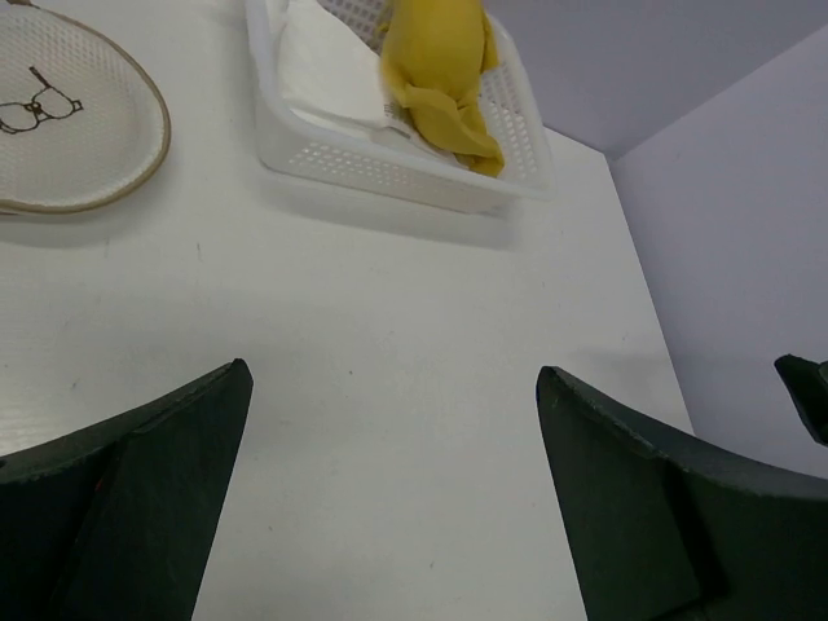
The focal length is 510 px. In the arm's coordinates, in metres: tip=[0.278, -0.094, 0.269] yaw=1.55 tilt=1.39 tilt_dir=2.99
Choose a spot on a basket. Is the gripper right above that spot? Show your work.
Basket: pixel (298, 148)
Spot straight below the gripper: (172, 477)
Offset right in the picture ≈ 0.028 m
Offset up in the picture ≈ 0.260 m
Picture right, in the arm's axes = (cos(yaw), sin(yaw)) = (cos(1.55), sin(1.55)) = (0.021, 1.000)
Picture up, in the arm's axes = (-sin(yaw), cos(yaw)) = (-1.000, 0.021)
Move = offset right × picture right + offset up × picture up = 0.028 × (0.021, 1.000) + 0.260 × (-1.000, 0.021) = (-0.259, 0.033) m
New position = tip + move = (0.278, -0.094) + (-0.259, 0.033) = (0.019, -0.061) m
Length of the move = √((-0.259)² + 0.033²) = 0.261 m
Lined up (within 0.02 m)? 0.261 ≥ 0.02, so no
